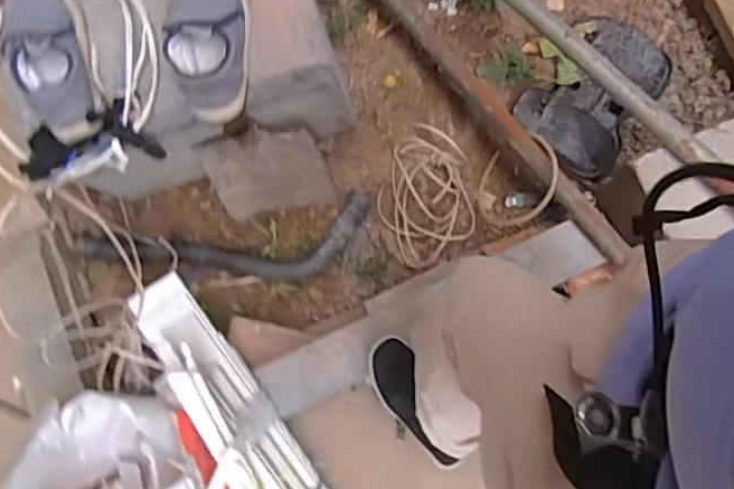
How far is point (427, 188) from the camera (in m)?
1.169
